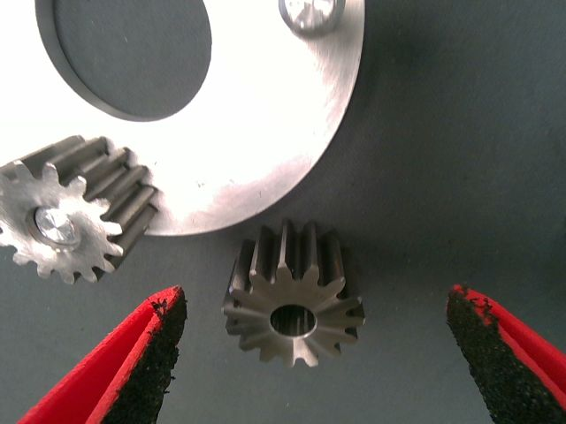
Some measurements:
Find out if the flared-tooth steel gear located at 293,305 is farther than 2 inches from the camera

Yes.

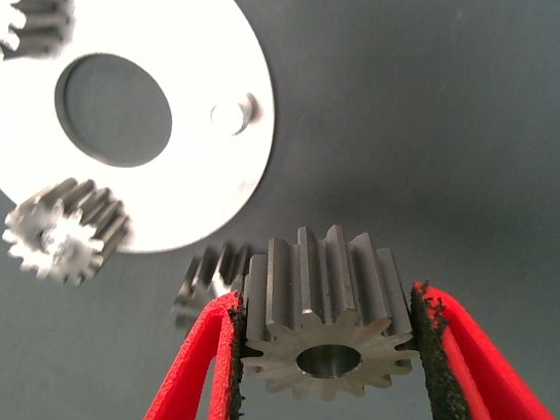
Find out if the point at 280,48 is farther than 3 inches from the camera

Yes.

